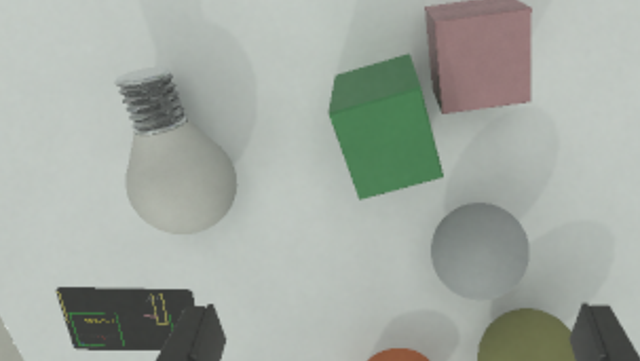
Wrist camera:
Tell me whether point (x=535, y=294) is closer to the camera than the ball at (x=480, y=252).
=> Nope
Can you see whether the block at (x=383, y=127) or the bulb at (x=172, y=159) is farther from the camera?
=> The bulb
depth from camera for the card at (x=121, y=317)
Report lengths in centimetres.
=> Approx. 36.9 cm
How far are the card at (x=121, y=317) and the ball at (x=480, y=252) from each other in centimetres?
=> Approx. 24.5 cm
